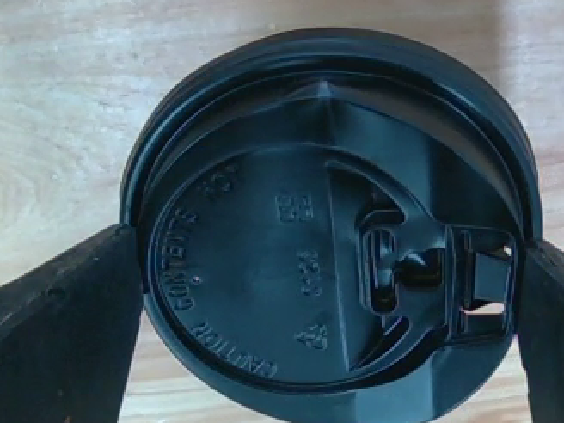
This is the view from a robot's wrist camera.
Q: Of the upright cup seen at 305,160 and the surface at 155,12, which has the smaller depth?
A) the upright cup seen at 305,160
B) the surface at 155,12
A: A
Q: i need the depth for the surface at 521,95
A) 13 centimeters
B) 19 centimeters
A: B
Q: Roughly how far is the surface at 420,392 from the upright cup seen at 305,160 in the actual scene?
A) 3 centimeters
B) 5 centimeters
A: B
